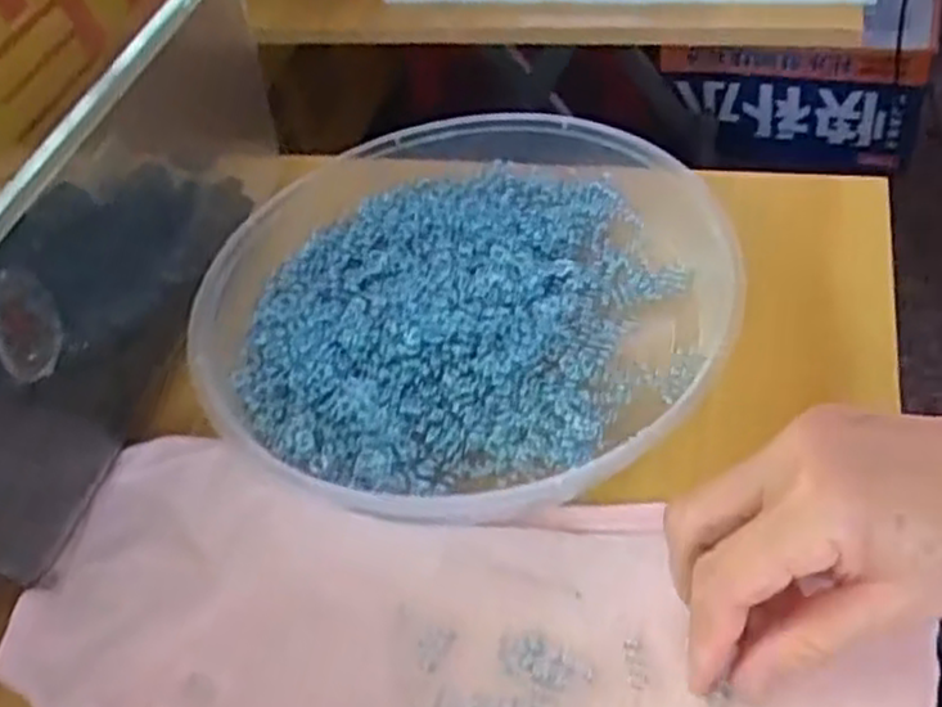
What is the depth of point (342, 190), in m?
0.398
